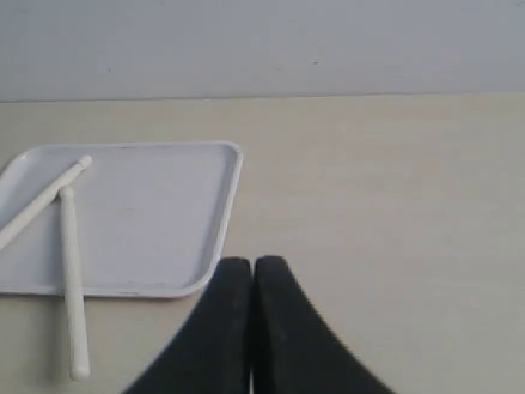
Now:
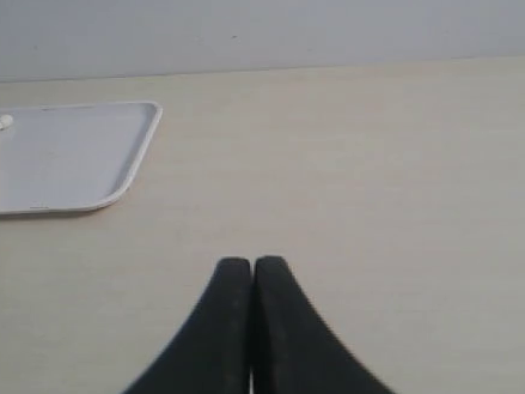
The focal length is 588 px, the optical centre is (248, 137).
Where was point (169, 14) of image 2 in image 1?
[245, 42]
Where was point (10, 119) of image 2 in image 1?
[89, 160]
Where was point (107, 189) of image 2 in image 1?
[193, 268]
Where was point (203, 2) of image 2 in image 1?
[282, 31]
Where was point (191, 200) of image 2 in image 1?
hidden
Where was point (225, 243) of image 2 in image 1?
hidden
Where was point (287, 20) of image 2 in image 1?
[374, 49]
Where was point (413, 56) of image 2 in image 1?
[515, 87]
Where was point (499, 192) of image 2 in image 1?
out of view
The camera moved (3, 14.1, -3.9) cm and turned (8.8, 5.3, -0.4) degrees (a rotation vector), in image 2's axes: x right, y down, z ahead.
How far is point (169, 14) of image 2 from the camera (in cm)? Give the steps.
In image 1: (245, 42)
Lens distortion: small
Without the rotation = (245, 42) rotated by (-8.8, -5.3, 0.4) degrees = (191, 133)
Parallax in y = 133 - 14 = 119 px
Pixels from centre = 133 - 137 = -4 px
Depth = (focal length * move down - pixels from centre * move ahead) / parallax = (588 * 14.1 - (-4) * (-3.9)) / 119 = (8290.8 - 15.6) / 119 = 8275.2 / 119 = 69.5 cm
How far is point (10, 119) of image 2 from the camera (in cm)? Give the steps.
In image 1: (89, 160)
Lens distortion: small
Without the rotation = (89, 160) rotated by (-8.8, -5.3, 0.4) degrees = (25, 253)
Parallax in y = 253 - 119 = 134 px
Pixels from centre = 253 - 137 = 116 px
Depth = (focal length * move down - pixels from centre * move ahead) / parallax = (588 * 14.1 - 116 * (-3.9)) / 134 = (8290.8 - (-452.4)) / 134 = 8743.2 / 134 = 65.2 cm
